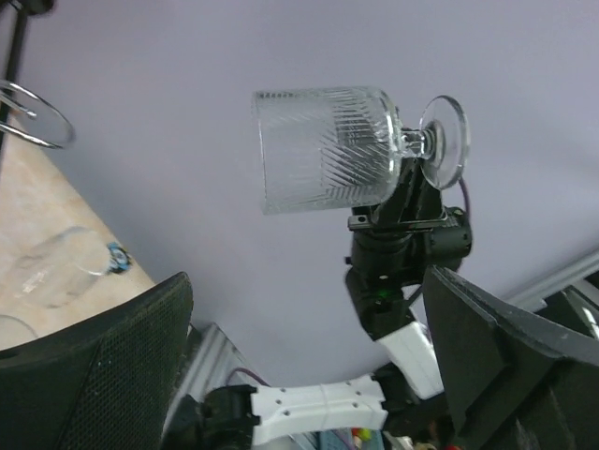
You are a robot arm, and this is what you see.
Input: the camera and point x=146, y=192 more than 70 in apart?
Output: No.
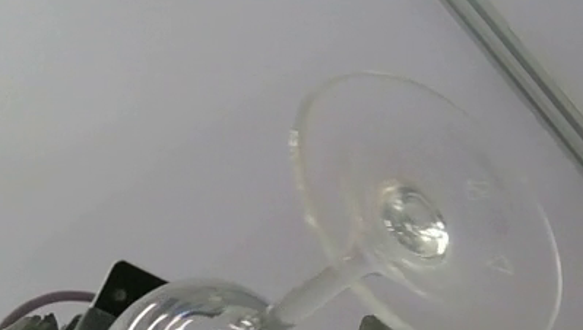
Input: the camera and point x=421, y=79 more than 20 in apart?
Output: Yes.
